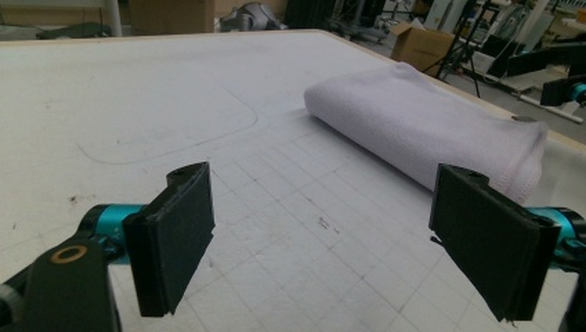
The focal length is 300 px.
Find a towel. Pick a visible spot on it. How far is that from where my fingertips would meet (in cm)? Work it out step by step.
Where the fingertips would meet: pixel (318, 185), depth ≈ 11.4 cm
Towel: pixel (426, 129), depth ≈ 24.4 cm
Ahead = object depth − fingertip depth = 24.4 − 11.4 = 13.0 cm
Right of the fingertips ≈ 9.9 cm
Down from the fingertips ≈ -3.7 cm
Total distance = √(ahead² + right² + down²) = √(13.0² + 9.9² + (-3.7)²) = 16.8 cm
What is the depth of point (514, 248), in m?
0.07
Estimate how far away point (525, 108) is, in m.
2.61
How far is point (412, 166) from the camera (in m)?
0.23
